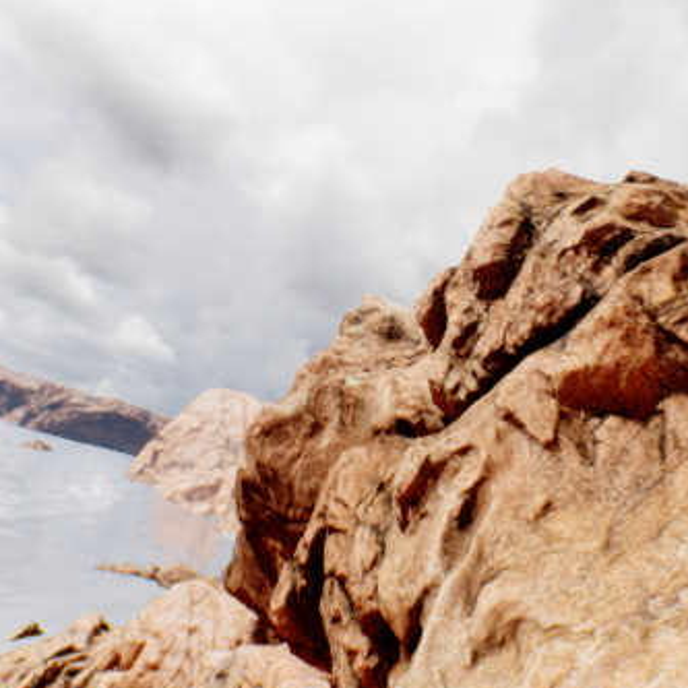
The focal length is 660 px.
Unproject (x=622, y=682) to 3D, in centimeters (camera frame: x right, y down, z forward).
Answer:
(601, 703, 1514)

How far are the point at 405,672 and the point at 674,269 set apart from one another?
50.1 feet

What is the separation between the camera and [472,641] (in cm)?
1725

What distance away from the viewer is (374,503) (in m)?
24.3

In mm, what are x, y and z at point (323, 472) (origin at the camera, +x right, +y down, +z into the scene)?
(-866, 6366, 36355)

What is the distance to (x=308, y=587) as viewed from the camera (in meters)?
26.6

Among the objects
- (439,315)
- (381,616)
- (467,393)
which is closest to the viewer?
(381,616)

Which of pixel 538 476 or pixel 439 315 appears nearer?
pixel 538 476

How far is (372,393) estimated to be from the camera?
3549 centimetres

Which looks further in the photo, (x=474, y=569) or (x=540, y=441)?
(x=540, y=441)

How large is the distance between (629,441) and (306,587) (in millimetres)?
13045

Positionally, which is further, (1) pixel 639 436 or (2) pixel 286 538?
(2) pixel 286 538

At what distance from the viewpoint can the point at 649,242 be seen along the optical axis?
23.5 metres

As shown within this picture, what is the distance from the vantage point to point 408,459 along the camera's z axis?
846 inches

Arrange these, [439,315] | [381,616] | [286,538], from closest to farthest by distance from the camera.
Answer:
[381,616] < [439,315] < [286,538]

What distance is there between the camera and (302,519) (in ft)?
123

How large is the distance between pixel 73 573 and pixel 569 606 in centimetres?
8311

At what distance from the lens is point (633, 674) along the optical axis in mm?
15225

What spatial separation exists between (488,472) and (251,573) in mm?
26178

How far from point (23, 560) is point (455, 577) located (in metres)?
83.0

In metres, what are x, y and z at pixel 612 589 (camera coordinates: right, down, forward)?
(6.62, 5.84, 16.96)

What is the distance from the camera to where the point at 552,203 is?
1094 inches

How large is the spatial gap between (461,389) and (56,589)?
6963cm
